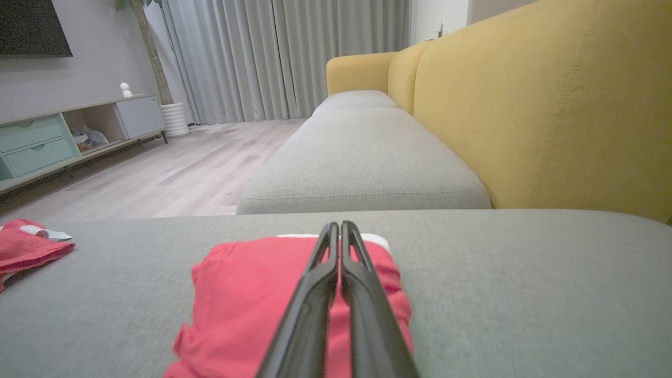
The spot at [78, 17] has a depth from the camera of 208.3 cm.
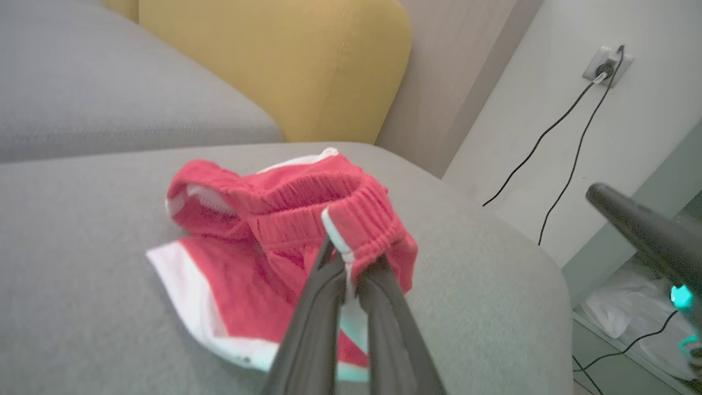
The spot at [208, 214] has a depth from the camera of 19.0 cm.
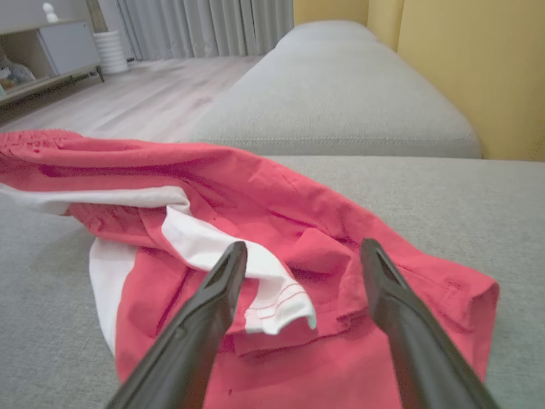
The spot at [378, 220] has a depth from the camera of 18.0 cm.
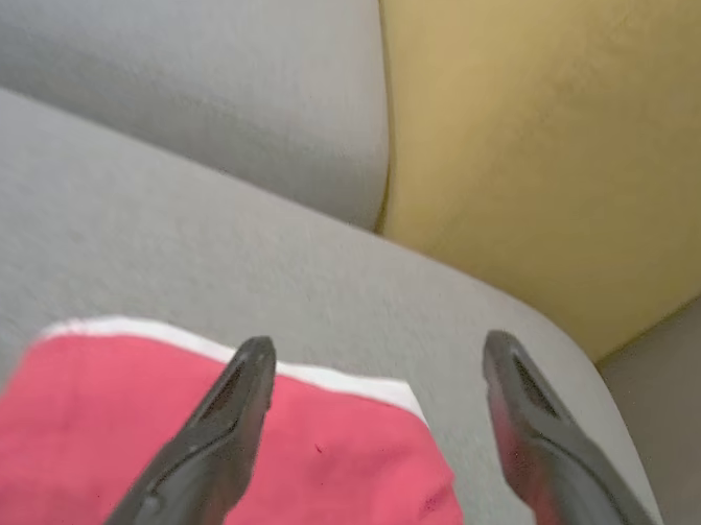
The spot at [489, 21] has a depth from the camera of 46.6 cm.
